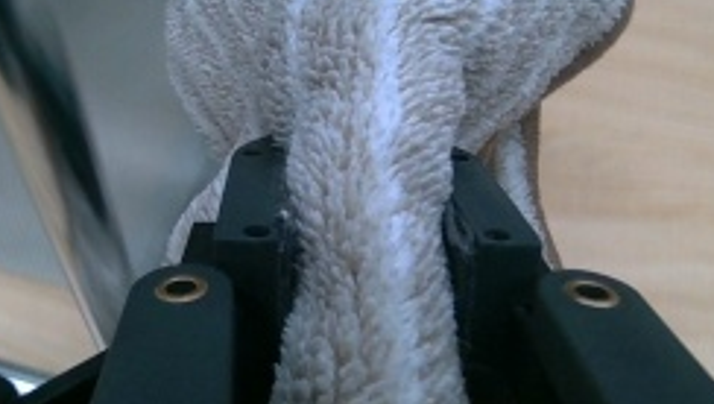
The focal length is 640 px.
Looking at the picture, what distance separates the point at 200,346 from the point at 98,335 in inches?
4.36

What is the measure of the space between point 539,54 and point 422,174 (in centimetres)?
4.0

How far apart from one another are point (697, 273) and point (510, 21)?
0.430 ft

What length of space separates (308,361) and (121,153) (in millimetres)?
150

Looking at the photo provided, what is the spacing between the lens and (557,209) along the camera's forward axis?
210mm

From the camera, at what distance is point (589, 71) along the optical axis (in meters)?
0.259

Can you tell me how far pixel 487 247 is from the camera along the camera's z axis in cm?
7.8

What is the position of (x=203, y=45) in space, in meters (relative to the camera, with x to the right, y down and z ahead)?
(-0.028, -0.029, 0.114)

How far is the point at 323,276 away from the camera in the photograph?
0.268ft

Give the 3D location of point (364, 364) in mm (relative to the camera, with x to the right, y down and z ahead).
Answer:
(1, 19, 76)

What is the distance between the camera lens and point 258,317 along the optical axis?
78 mm

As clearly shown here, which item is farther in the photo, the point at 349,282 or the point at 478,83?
the point at 478,83

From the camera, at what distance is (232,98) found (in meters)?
0.110

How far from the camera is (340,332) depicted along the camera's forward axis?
78 millimetres

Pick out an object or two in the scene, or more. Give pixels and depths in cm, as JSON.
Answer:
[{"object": "soft towel", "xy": [393, 7], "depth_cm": 9.8}]

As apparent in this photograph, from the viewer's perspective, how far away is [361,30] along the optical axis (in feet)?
0.316

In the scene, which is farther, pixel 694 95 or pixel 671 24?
pixel 671 24

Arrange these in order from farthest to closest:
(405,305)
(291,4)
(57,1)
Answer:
(57,1)
(291,4)
(405,305)
